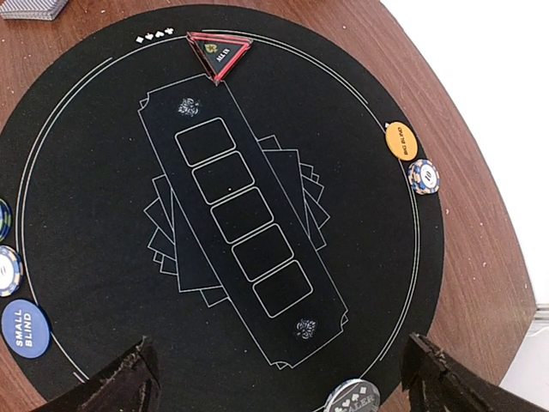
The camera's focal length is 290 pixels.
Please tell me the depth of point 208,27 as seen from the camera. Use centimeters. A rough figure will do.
Point 208,27 sits about 27 centimeters away.
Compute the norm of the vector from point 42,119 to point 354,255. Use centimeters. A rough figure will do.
The distance is about 32 centimeters.
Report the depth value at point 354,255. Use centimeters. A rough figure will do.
27 centimeters.
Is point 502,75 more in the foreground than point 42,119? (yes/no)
No.
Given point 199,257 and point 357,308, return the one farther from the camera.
My answer is point 357,308.
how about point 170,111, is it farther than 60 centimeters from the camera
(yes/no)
No.
